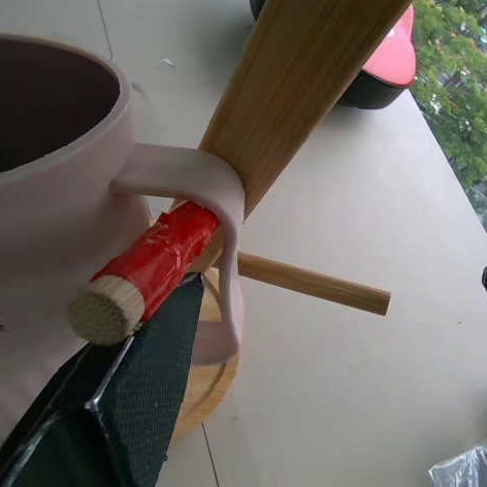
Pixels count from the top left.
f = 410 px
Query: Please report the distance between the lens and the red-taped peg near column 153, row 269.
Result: 2.6 in
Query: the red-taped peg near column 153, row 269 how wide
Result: 0.4 in
